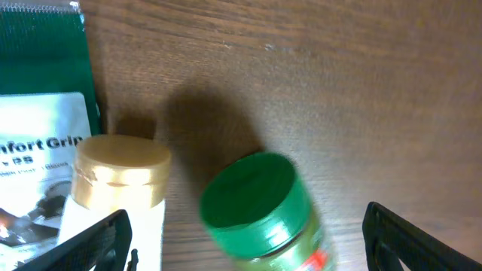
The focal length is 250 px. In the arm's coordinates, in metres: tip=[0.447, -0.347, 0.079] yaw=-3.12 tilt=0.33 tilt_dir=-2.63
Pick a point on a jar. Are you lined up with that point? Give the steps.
Jar: at (260, 217)
Spot straight below the gripper: (205, 149)
Gap right in the image ~ 0.018 m
Gap up in the image ~ -0.015 m
Image right, in the arm's axes = (cos(yaw), sin(yaw)) = (cos(-3.12), sin(-3.12)) = (-1.000, -0.022)
Image up, in the arm's axes = (-sin(yaw), cos(yaw)) = (0.022, -1.000)
Move = gap right * image right + gap up * image up = 0.018 * (-1.000, -0.022) + (-0.015) * (0.022, -1.000) = (-0.018, 0.015) m
Goal = tip + move = (0.447, -0.347) + (-0.018, 0.015) = (0.429, -0.332) m
Length of the move = sqrt((-0.018)**2 + 0.015**2) = 0.023 m
Lined up (within 0.02 m)? 0.023 >= 0.02, so no
